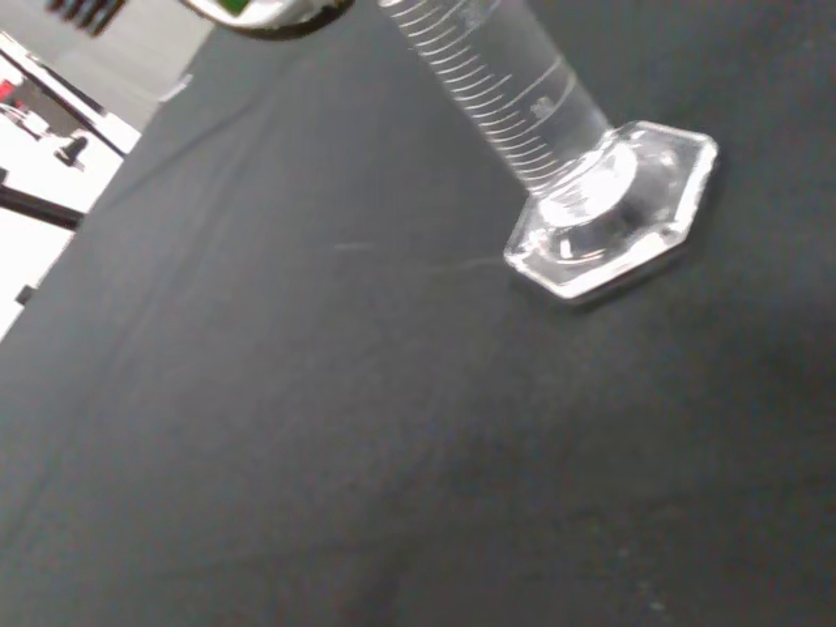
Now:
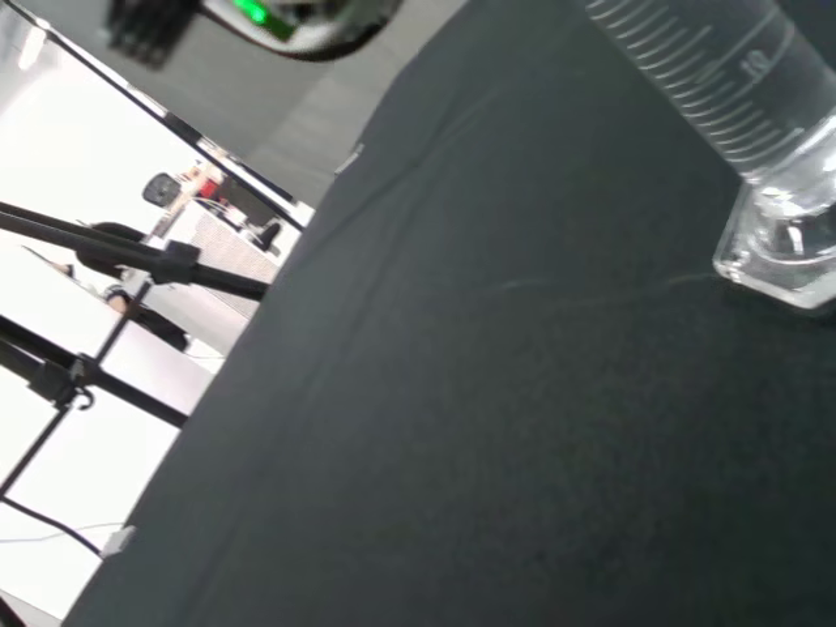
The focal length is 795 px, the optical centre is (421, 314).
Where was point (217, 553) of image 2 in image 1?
[35, 486]
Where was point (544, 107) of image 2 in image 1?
[376, 76]
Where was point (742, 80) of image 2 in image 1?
[532, 119]
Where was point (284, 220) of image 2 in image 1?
[91, 133]
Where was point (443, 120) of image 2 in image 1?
[278, 67]
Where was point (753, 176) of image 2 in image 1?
[537, 191]
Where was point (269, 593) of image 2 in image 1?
[94, 524]
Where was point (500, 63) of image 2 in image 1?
[337, 18]
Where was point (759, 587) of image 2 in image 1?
[513, 512]
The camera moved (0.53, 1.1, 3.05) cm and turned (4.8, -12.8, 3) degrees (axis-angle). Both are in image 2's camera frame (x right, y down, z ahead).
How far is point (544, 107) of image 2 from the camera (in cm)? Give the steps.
Match in image 1: (376, 76)
Lens distortion: small
Without the rotation = (376, 76) rotated by (-4.8, 12.8, -3) degrees = (543, 143)
Shift in y = 143 - 107 = 36 px
Pixels from centre = 143 - 314 = -171 px
Depth = (focal length × move down - pixels from centre × move ahead) / shift = (795 × 1.1 - (-171) × 3.05) / 36 = (874.5 - (-521.55)) / 36 = 1396.05 / 36 = 38.8 cm
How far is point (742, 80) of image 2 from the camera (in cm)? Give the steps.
Match in image 1: (532, 119)
Lens distortion: small
Without the rotation = (532, 119) rotated by (-4.8, 12.8, -3) degrees = (709, 169)
Shift in y = 169 - 80 = 89 px
Pixels from centre = 169 - 314 = -145 px
Depth = (focal length × move down - pixels from centre × move ahead) / shift = (795 × 1.1 - (-145) × 3.05) / 89 = (874.5 - (-442.25)) / 89 = 1316.75 / 89 = 14.8 cm
